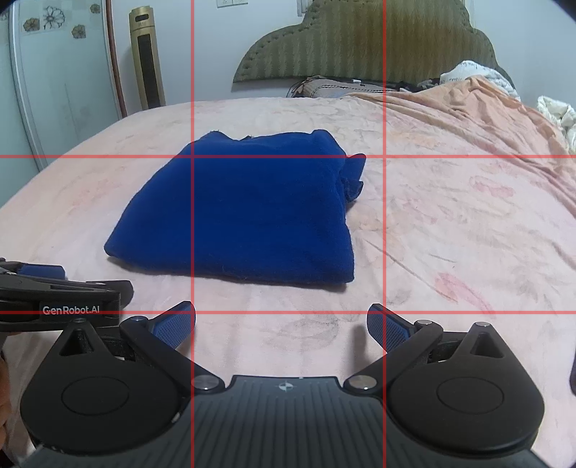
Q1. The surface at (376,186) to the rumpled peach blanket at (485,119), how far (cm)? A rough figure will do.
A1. 53 centimetres

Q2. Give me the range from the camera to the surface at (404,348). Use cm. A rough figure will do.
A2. 7 centimetres

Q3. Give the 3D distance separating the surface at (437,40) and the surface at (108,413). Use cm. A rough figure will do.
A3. 197 centimetres

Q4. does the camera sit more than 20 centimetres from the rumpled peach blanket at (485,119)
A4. yes

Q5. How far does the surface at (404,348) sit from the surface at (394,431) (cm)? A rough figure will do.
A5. 4 centimetres

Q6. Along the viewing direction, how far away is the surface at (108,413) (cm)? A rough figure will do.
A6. 4 centimetres

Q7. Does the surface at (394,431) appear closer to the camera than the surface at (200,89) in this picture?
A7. yes

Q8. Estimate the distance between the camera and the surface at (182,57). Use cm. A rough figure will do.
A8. 117 centimetres

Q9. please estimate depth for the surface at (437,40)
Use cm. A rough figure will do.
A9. 111 centimetres

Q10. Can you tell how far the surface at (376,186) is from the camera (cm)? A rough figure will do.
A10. 30 centimetres

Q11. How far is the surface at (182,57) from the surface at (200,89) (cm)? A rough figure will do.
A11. 24 centimetres

